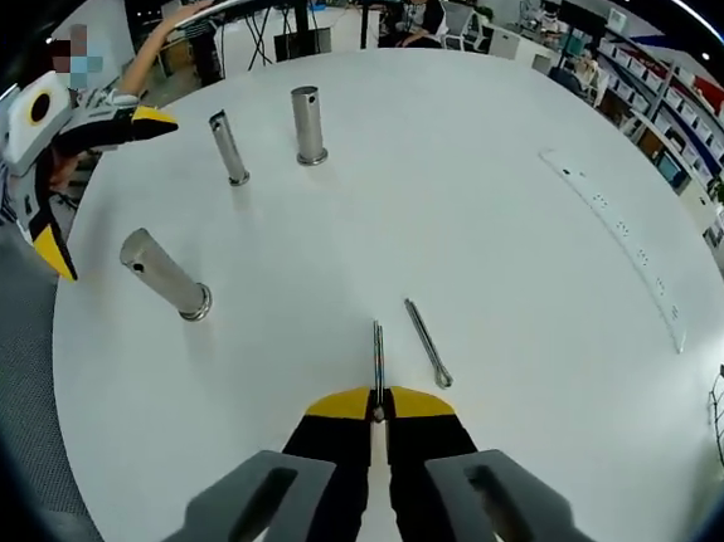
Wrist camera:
Out of point (236, 257) and point (375, 147), closest to the camera is point (236, 257).
Checking the cotter pin at (377, 360) against point (232, 89), the one with less depth is the cotter pin at (377, 360).
Of point (229, 379) and point (500, 204), the more remote from the camera is point (500, 204).
Point (288, 330) has a depth from the camera of 140 mm.
Point (155, 342) appears at a camera distance of 129 mm.
